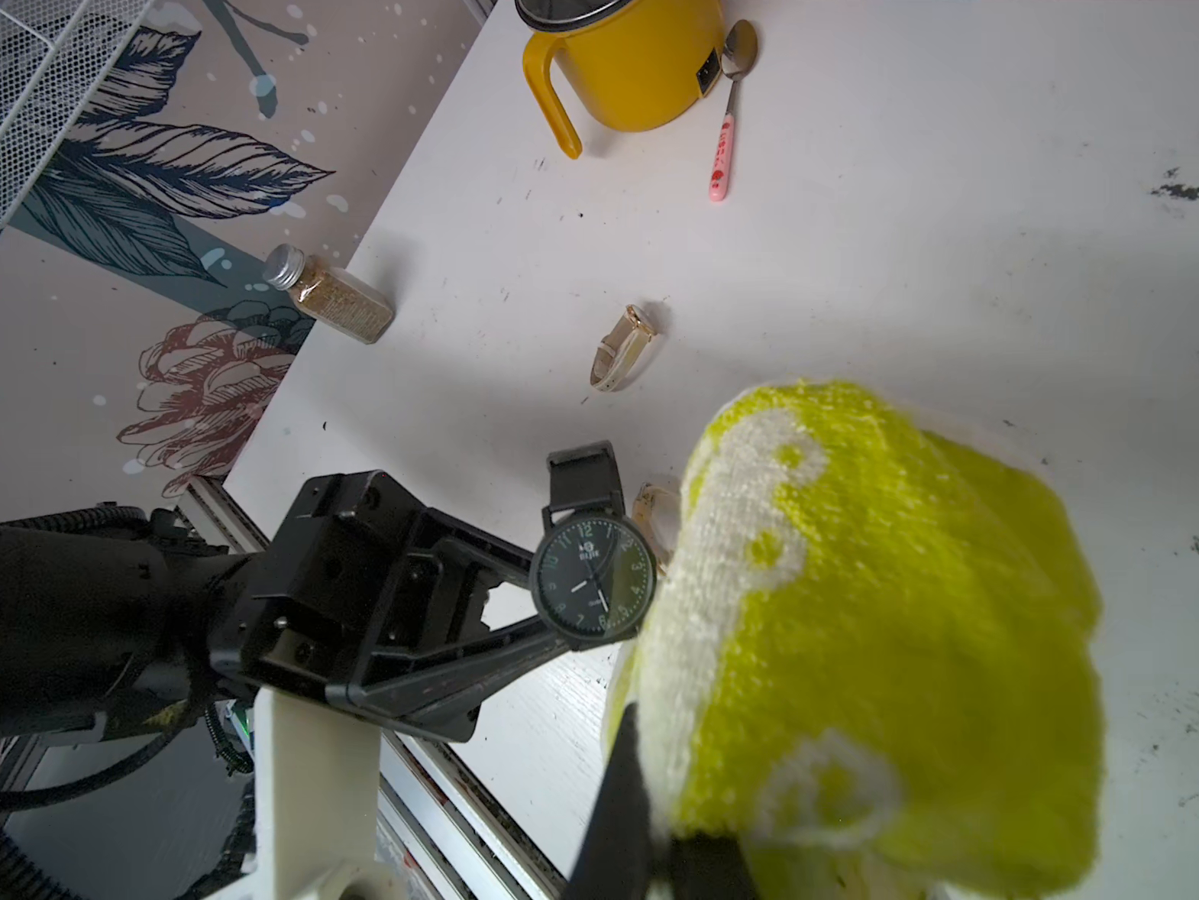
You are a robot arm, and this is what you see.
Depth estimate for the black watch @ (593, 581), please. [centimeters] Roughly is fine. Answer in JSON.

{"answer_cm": 16}

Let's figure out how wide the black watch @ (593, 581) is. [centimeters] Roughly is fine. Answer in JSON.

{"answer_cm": 4}

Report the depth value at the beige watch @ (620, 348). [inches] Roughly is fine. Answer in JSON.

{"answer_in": 18}

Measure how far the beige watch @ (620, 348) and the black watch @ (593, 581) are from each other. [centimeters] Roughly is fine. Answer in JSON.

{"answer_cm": 31}

